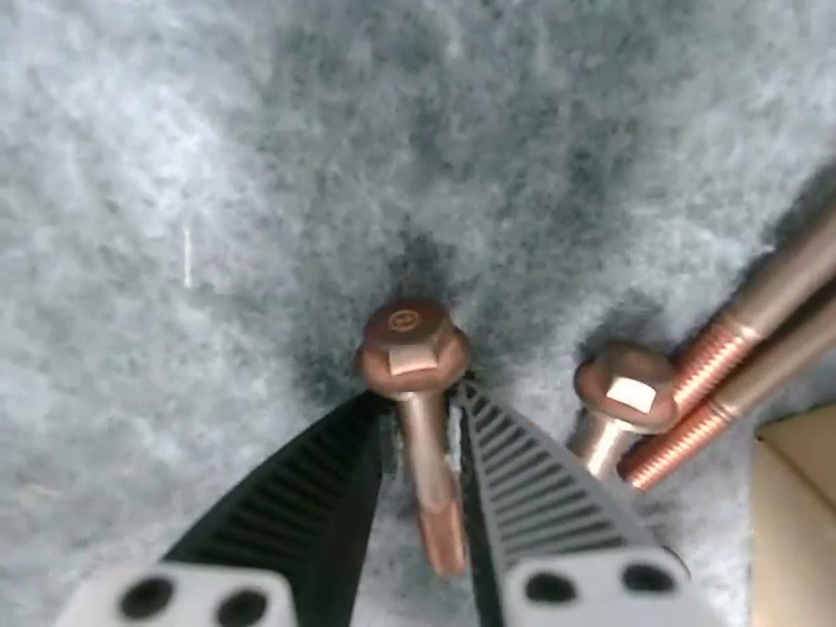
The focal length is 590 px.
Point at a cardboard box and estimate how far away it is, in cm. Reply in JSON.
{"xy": [793, 473], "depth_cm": 13.0}
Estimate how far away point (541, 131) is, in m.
0.10
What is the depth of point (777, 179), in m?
0.11
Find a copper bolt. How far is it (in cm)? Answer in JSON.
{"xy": [625, 385], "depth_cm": 11.2}
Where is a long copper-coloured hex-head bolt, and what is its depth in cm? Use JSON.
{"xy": [793, 352], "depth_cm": 11.9}
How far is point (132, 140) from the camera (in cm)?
8.6
